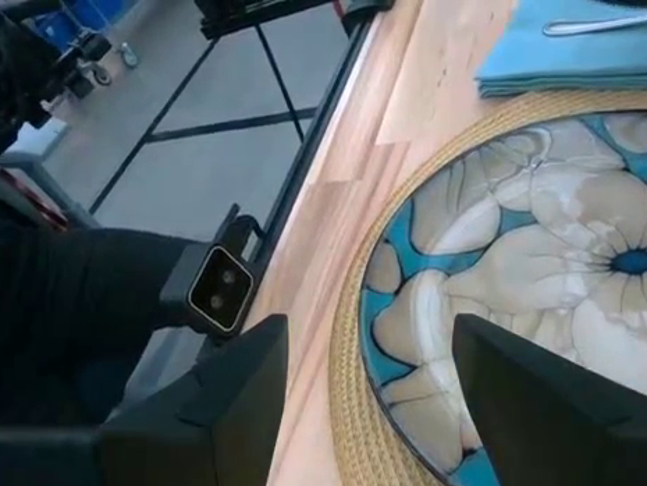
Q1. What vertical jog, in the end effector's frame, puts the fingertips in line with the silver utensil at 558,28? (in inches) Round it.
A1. up 4 inches

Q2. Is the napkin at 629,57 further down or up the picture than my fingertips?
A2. up

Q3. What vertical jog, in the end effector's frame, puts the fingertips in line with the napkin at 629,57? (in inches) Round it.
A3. up 3 inches

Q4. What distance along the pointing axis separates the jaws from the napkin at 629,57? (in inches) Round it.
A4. 8 inches

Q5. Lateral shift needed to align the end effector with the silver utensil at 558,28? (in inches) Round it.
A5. right 6 inches

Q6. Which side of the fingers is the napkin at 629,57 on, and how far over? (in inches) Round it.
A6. right 7 inches

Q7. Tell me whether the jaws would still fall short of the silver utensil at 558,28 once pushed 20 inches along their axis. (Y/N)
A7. N

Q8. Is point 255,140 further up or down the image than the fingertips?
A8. up

